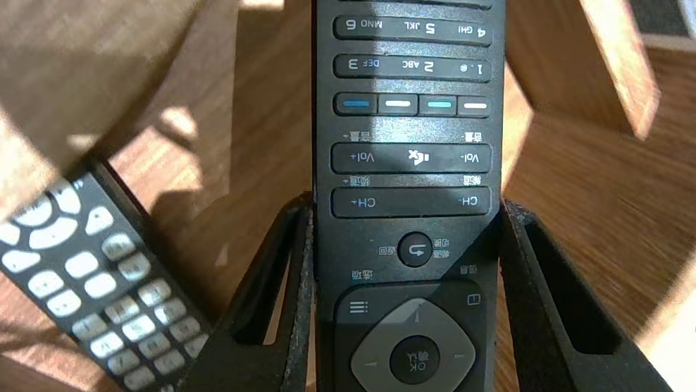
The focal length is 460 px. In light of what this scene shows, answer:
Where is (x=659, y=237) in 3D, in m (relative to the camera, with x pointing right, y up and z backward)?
(0.108, -0.014, -0.153)

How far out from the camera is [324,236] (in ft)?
0.279

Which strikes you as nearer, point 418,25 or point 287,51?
point 418,25

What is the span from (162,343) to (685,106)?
21.5 cm

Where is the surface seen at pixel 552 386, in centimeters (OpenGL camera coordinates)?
(2.8, -2.6, -6.0)

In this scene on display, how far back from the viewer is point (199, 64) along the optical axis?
0.175 meters

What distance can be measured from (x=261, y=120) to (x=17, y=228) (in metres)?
0.093

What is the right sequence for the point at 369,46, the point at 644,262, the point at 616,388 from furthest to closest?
the point at 644,262, the point at 369,46, the point at 616,388

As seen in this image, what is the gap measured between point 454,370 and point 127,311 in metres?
0.144

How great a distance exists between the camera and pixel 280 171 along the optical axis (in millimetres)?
198

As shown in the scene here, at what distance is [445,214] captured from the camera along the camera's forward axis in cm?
8.7

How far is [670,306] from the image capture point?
0.145 m

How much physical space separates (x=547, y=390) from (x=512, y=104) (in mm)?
179

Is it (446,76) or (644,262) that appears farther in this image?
(644,262)

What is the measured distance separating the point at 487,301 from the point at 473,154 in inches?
1.15

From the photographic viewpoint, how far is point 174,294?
0.184 meters

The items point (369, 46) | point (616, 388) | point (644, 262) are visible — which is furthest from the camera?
point (644, 262)

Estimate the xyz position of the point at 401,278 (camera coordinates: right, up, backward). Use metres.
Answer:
(0.010, -0.015, -0.086)

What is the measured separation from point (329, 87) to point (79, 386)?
205mm

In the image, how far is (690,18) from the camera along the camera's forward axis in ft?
1.364

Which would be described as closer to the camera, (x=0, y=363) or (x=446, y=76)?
(x=446, y=76)

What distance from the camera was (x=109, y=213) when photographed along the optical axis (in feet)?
0.557

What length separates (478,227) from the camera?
0.289 ft
